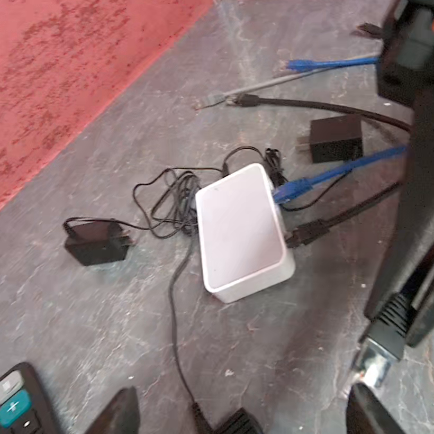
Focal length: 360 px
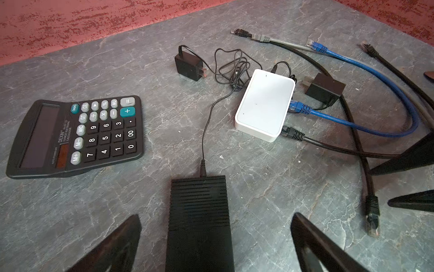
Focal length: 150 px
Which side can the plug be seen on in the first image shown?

left

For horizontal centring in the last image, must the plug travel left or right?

left

